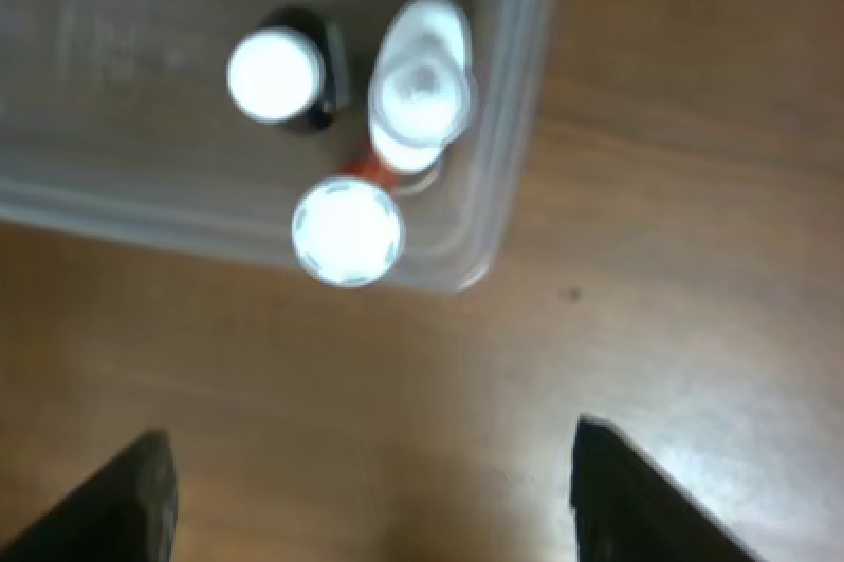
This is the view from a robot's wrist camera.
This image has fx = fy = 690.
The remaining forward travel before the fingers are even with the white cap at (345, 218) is 0.124 metres.
